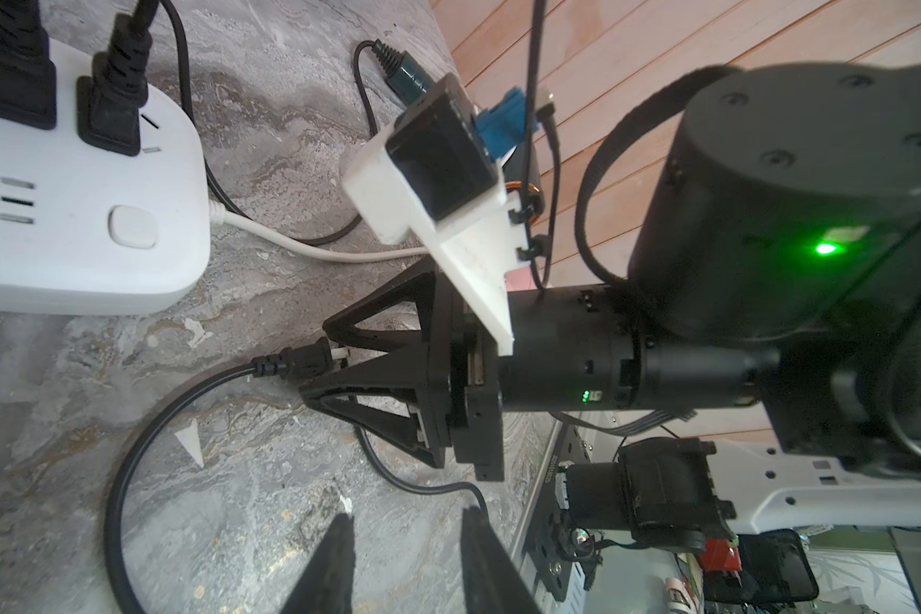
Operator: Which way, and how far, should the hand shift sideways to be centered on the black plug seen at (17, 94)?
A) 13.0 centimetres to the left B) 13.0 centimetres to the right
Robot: A)
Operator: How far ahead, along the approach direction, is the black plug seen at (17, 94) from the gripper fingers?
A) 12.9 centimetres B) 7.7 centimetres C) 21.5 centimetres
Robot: B)
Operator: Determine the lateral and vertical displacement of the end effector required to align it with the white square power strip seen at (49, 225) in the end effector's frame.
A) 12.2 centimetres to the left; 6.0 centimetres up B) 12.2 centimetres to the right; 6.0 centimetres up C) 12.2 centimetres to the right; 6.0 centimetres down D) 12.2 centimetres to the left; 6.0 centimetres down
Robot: A)
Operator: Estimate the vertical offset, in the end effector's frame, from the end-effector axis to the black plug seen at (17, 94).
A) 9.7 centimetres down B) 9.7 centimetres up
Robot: B)
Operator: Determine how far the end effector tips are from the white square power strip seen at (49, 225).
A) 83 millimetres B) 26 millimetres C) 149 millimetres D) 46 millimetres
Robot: C)
